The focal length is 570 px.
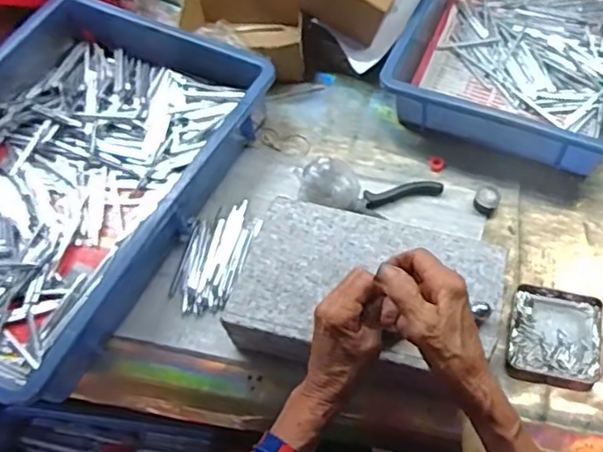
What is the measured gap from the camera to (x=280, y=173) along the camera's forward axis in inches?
27.82

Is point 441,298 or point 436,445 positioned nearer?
point 441,298

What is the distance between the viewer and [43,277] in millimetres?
674

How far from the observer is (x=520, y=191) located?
64.7 centimetres

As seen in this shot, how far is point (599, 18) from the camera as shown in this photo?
771 mm

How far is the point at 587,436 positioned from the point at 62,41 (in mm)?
775

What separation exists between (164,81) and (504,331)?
1.679ft

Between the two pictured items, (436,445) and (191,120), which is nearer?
(436,445)

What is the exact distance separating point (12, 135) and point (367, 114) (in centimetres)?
42.1

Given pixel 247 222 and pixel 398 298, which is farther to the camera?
pixel 247 222

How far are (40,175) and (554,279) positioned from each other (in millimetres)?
597

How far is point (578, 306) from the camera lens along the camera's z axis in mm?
566

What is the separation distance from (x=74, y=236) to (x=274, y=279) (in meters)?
0.26

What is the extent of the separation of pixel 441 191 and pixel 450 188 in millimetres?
13

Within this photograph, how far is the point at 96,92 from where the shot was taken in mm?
776

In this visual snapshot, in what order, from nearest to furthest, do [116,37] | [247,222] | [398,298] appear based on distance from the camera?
[398,298], [247,222], [116,37]

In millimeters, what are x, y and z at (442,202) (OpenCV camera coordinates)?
(169, -28, 657)

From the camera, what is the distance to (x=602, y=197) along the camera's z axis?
2.067 feet

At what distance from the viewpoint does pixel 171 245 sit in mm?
675

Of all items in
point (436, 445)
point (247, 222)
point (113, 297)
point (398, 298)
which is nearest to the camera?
point (398, 298)

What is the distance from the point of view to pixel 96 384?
657mm

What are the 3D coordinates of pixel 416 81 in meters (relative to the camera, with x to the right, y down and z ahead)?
(0.156, -0.194, 0.750)

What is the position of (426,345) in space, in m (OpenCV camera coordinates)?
(0.085, 0.081, 0.373)
